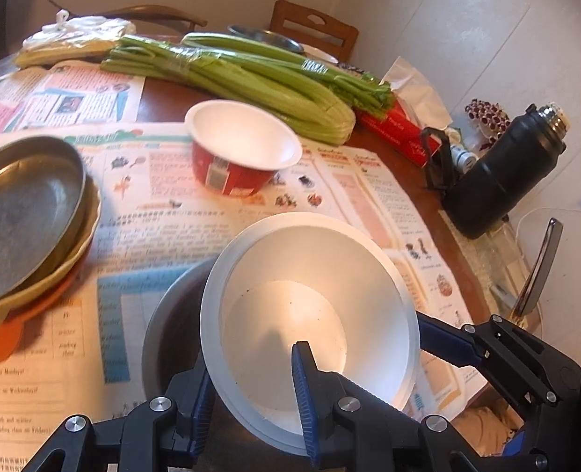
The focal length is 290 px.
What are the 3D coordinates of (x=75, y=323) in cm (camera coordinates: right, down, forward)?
(-13.6, 5.2, 14.0)

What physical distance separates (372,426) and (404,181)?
44.2 cm

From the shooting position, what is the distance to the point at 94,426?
0.055m

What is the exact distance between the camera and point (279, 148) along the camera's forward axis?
27.8 cm

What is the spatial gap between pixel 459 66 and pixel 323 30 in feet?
2.028

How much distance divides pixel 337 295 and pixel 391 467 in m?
0.119

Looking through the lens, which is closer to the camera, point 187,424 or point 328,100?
point 187,424

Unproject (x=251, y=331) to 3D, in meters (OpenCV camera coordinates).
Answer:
(-0.020, 0.050, 0.143)

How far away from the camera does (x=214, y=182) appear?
0.244 meters

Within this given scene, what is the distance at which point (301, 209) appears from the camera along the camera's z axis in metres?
0.289

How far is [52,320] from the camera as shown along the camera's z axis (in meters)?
0.133

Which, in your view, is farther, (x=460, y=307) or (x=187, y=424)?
(x=460, y=307)

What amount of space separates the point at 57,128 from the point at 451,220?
0.589m

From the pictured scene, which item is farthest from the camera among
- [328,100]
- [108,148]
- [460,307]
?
[328,100]

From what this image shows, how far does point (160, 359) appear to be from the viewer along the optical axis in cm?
11.8

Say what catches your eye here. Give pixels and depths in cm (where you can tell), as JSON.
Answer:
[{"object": "grey metal bowl", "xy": [172, 338], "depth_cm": 12.7}, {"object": "bagged packet", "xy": [78, 39]}, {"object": "wooden chair", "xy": [315, 32], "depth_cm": 105.9}, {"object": "red bowl", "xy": [242, 151]}, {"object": "white foam bowl", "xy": [289, 320], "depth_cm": 15.5}, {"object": "red tissue box", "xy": [401, 133], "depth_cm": 48.6}]

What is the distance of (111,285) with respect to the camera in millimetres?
165

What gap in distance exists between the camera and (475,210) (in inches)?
16.48
